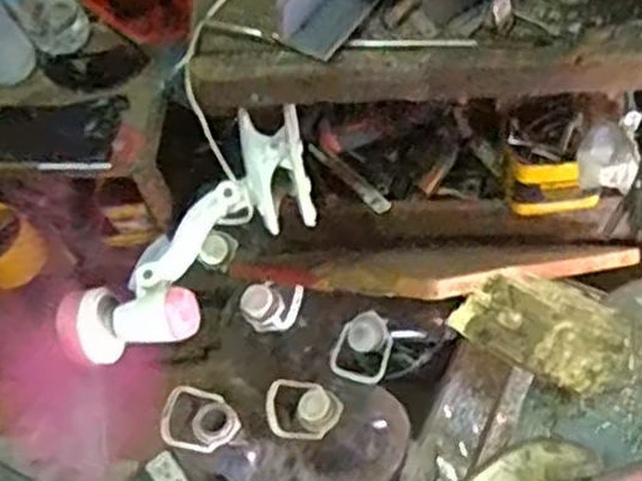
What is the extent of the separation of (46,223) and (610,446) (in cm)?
111.7

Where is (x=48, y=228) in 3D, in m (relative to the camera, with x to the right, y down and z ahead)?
(-0.422, -0.020, 1.353)

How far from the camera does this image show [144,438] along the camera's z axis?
138.7 cm

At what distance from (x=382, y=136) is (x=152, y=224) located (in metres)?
0.366

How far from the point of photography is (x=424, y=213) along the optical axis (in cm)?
101.8

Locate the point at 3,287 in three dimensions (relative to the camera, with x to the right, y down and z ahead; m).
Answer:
(-0.501, 0.074, 1.386)

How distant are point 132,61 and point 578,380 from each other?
2.831 feet

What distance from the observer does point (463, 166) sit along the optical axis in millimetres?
1059

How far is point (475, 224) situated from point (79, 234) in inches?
25.69

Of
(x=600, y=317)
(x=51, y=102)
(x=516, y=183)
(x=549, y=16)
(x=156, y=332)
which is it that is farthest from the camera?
(x=51, y=102)

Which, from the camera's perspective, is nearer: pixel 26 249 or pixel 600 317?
pixel 600 317

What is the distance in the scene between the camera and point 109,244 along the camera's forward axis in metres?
1.317

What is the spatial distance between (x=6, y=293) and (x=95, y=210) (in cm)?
21.9

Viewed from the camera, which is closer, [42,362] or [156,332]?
[156,332]

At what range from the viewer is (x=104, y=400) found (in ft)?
4.500

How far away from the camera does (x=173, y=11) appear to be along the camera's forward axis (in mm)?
884

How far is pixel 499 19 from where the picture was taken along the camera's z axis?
0.720 metres

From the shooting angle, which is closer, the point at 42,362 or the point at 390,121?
the point at 390,121

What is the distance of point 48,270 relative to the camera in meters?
1.372

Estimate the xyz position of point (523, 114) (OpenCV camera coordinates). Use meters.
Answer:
(0.243, -0.152, 0.961)

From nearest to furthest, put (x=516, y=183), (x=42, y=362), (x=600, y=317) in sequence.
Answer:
(x=600, y=317) < (x=516, y=183) < (x=42, y=362)

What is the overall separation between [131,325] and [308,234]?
0.277 meters

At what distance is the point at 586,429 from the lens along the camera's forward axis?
410mm
